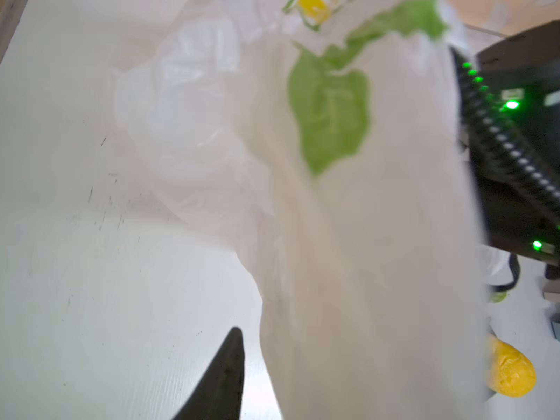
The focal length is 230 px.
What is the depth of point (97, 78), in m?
0.322
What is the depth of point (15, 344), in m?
0.243
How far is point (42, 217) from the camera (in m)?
0.273
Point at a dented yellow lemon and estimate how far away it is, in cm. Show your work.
Position in the image: (512, 379)
Edges: (491, 366), (533, 367)
Size in pixels = √((533 − 491)² + (367 − 366)²) = 42 px
Physical size ≈ 4.6 cm
Distance = focal length × physical size / size in pixels = 230 × 4.6 / 42 = 25.2 cm
